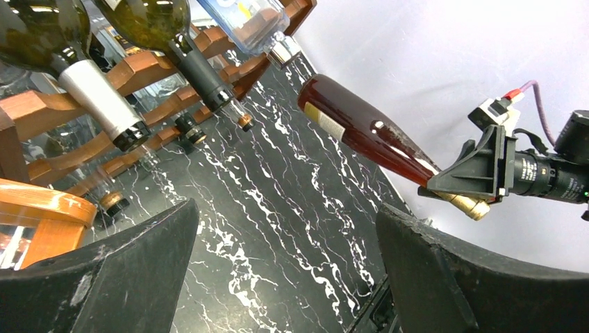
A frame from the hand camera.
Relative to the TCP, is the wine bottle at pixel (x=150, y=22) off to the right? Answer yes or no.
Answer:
no
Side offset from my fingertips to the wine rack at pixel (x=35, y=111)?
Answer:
16.5 cm to the left
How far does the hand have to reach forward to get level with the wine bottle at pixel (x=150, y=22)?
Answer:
18.6 cm
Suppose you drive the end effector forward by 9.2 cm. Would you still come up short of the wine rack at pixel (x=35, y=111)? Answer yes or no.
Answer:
no
